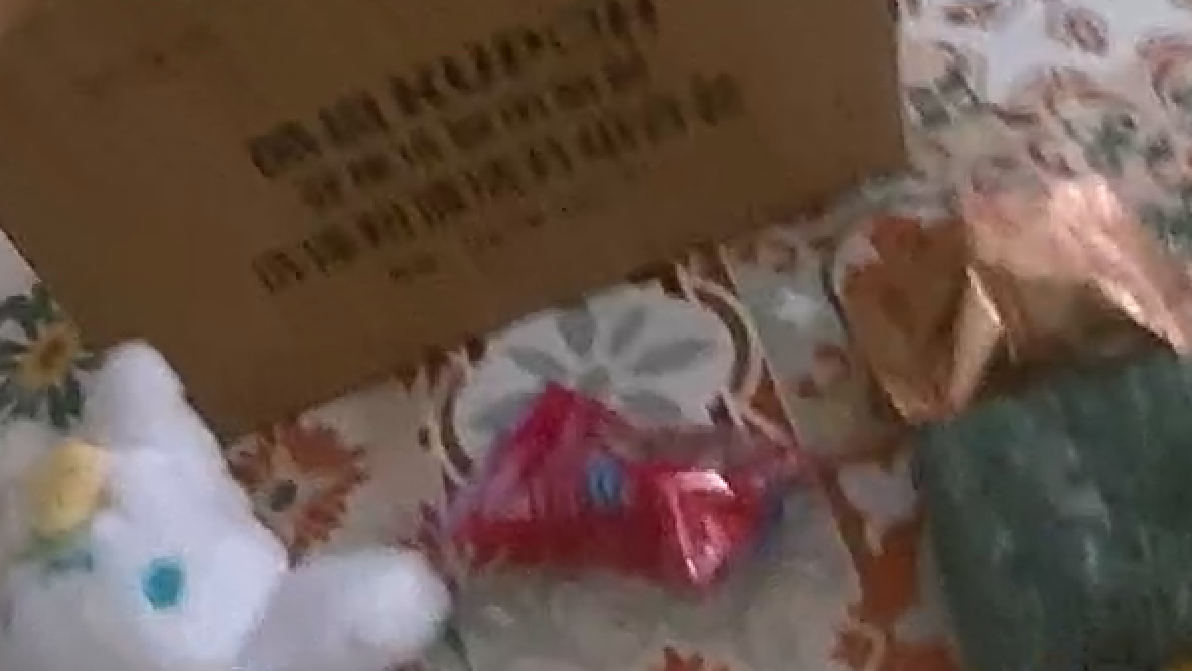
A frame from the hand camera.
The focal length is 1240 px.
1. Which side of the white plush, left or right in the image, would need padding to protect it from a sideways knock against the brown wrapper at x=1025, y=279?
right
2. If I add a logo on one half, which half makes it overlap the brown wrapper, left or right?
right
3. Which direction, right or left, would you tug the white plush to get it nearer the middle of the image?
right
